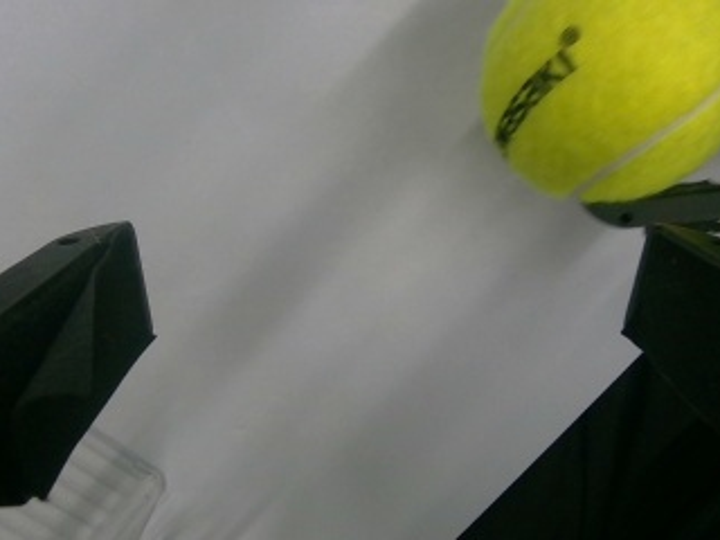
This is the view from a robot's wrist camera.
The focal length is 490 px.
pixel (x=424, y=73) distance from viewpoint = 0.19 meters
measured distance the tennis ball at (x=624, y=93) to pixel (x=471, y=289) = 0.11 meters
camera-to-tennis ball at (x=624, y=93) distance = 0.11 meters
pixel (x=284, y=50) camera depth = 0.18 meters
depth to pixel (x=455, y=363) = 0.21 meters
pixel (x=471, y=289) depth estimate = 0.21 meters
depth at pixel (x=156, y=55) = 0.18 meters
